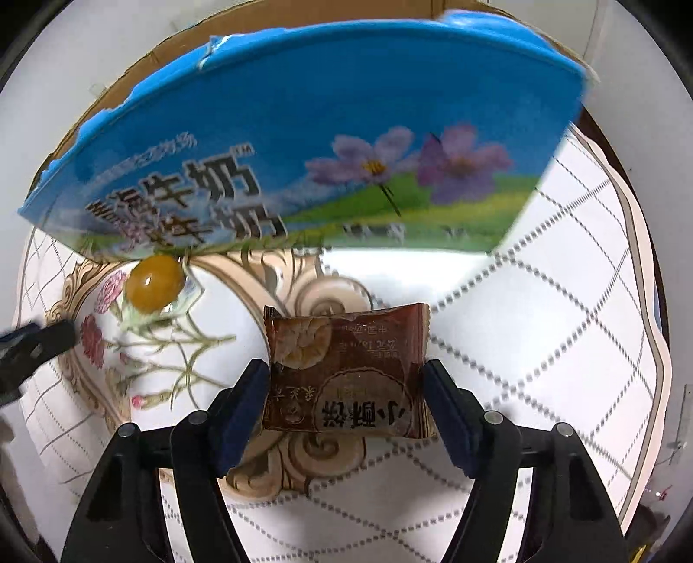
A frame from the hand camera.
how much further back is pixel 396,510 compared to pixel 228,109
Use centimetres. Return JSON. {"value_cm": 5.1}
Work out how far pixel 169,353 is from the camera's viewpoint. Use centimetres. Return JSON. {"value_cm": 14.9}
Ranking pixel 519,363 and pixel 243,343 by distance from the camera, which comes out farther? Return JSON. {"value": "pixel 243,343"}
